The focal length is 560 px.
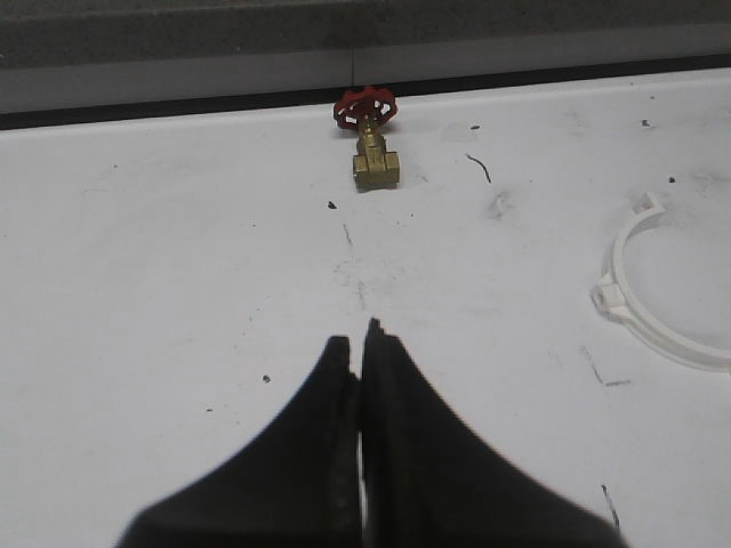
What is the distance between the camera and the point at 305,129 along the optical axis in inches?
18.48

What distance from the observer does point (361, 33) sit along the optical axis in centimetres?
43.8

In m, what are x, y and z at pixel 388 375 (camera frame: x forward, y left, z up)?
(0.101, -0.004, -0.023)

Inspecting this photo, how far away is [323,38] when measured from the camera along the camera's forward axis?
0.44 meters

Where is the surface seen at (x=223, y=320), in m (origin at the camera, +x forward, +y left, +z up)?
(0.368, 0.094, -0.047)

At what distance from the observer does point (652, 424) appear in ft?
1.10

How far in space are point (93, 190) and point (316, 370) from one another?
1.249 feet

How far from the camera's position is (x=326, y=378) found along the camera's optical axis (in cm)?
10.3

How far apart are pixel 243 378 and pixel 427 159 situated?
0.23 meters

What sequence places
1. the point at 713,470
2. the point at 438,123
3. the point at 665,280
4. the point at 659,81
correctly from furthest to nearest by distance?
1. the point at 659,81
2. the point at 438,123
3. the point at 665,280
4. the point at 713,470

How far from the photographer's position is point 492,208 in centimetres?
42.8

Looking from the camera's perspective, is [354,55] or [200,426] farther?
[354,55]

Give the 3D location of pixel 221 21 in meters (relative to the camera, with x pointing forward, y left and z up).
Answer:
(0.411, 0.106, 0.166)

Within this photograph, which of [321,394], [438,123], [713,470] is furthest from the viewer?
[438,123]

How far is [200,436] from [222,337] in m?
0.06

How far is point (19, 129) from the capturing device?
0.46 metres

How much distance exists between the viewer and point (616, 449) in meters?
0.33

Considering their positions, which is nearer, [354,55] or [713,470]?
[713,470]

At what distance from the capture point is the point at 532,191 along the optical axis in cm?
43.8

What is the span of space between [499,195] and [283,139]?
7.11 inches

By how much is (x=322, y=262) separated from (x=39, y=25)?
25.8 centimetres

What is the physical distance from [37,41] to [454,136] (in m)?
0.32
